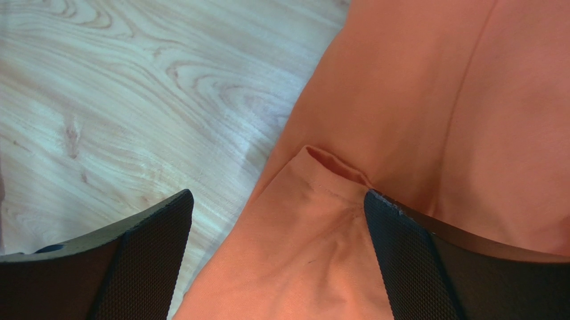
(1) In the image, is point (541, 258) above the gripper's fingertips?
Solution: no
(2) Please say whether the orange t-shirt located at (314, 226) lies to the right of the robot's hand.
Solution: yes
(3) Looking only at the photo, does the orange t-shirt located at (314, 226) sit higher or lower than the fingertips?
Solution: lower
